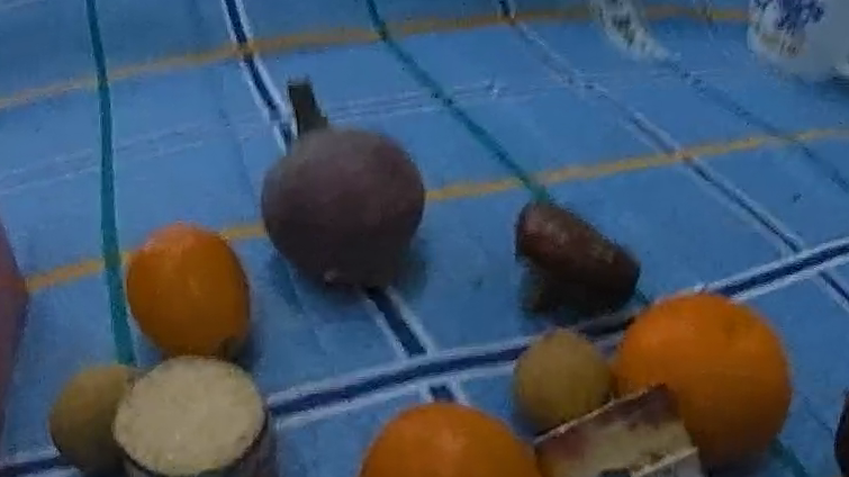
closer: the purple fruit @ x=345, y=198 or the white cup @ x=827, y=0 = the purple fruit
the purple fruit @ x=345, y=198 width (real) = 4.6 cm
